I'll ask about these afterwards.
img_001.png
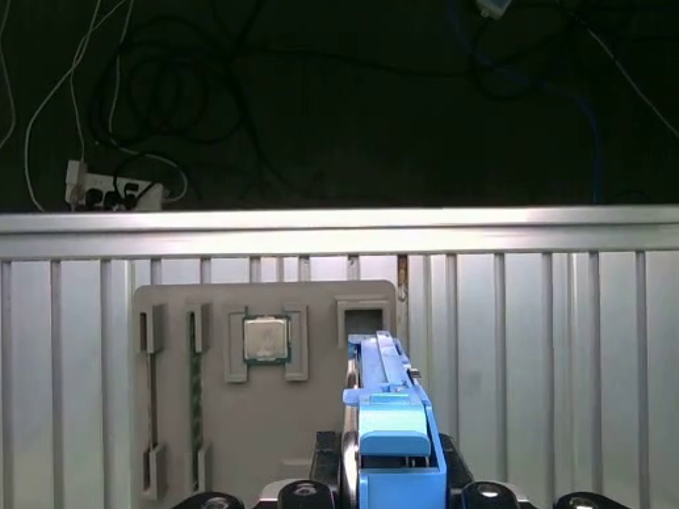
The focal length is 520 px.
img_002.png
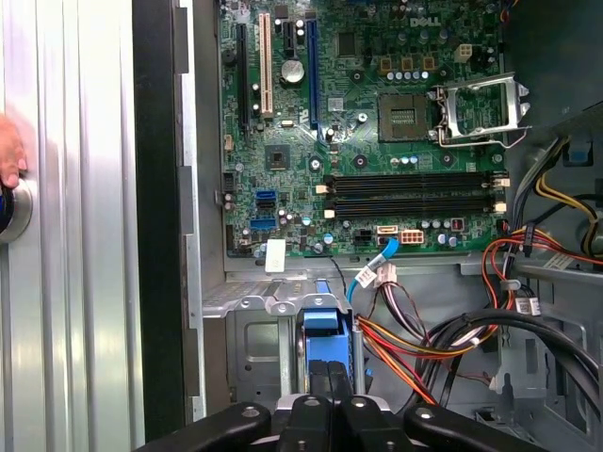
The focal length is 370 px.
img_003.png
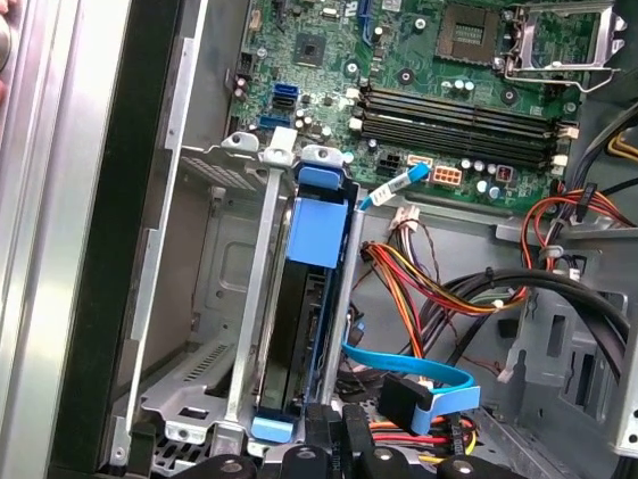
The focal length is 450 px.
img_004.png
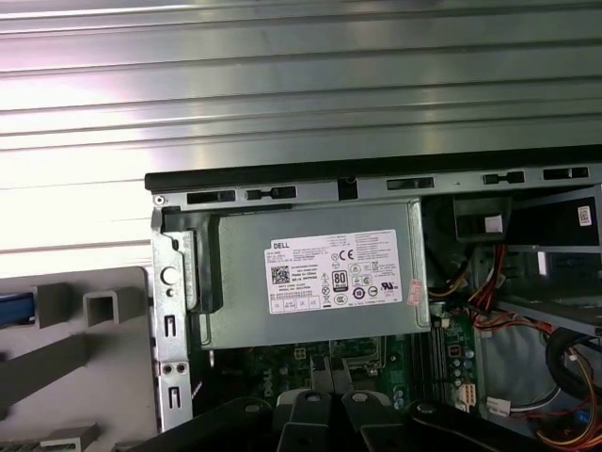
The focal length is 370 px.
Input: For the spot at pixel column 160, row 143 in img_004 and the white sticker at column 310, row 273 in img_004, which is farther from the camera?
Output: The farther one is the spot at pixel column 160, row 143 in img_004.
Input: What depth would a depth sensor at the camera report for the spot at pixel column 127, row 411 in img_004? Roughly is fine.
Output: Looks like 359 millimeters.
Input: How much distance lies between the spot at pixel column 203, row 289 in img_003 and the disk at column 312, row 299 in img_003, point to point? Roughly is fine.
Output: 173 millimeters or so.
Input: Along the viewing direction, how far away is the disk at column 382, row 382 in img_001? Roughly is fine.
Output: Depth: 166 millimeters.
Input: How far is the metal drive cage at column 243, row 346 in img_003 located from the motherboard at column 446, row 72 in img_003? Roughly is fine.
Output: Close to 250 millimeters.
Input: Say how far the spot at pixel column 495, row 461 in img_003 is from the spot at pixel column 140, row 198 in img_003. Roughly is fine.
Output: Just about 234 millimeters.
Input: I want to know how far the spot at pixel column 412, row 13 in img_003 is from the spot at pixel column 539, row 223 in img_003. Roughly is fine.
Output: It comes to 178 millimeters.
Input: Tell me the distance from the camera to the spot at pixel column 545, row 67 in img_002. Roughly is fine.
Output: It's 273 millimeters away.
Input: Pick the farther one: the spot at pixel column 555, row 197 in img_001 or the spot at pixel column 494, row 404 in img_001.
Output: I think the spot at pixel column 555, row 197 in img_001.
